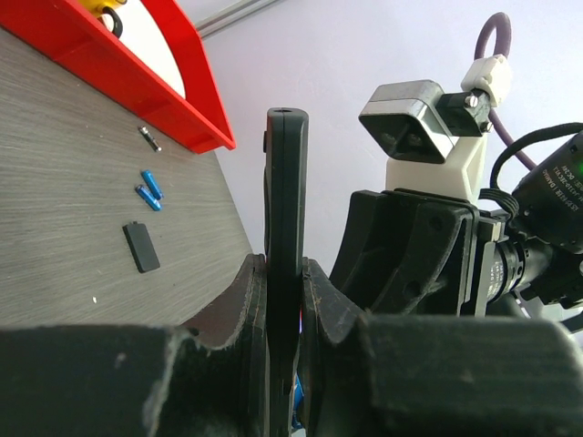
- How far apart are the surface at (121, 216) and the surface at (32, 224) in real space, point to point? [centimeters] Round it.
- roughly 12 centimetres
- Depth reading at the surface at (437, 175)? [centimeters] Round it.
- roughly 19 centimetres
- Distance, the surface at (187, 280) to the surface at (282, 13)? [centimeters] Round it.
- roughly 68 centimetres
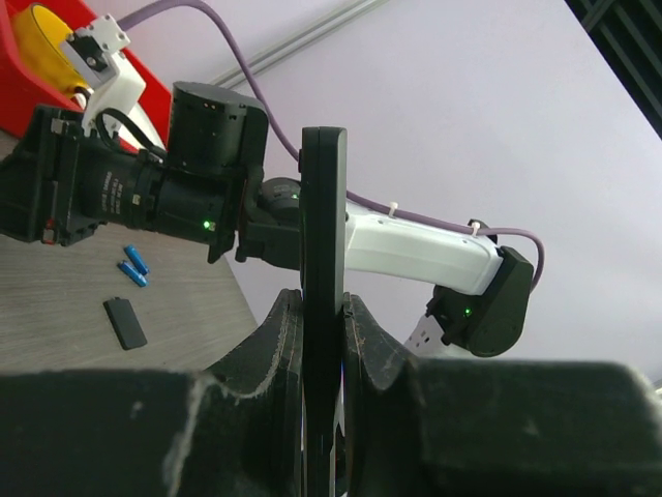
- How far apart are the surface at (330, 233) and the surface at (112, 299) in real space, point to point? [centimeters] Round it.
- roughly 41 centimetres
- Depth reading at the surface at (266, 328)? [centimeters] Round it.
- roughly 10 centimetres
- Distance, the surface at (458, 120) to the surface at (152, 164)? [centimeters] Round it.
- roughly 74 centimetres
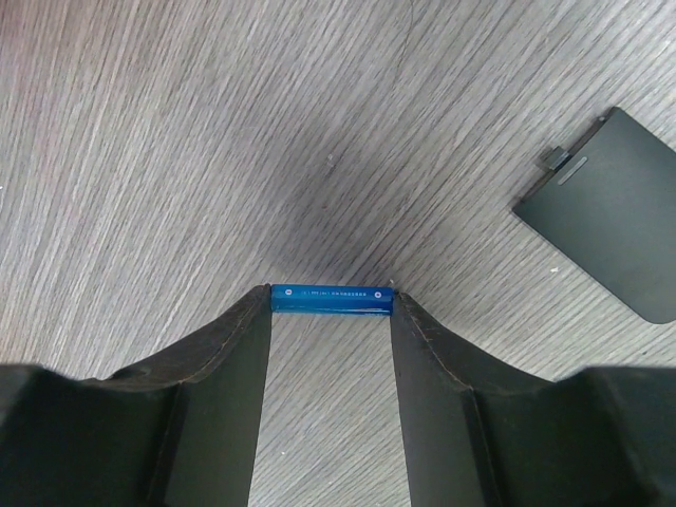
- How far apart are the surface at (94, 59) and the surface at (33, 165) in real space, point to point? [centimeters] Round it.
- roughly 6 centimetres
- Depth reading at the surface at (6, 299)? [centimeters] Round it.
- roughly 22 centimetres
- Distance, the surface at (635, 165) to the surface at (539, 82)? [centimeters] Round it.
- roughly 3 centimetres
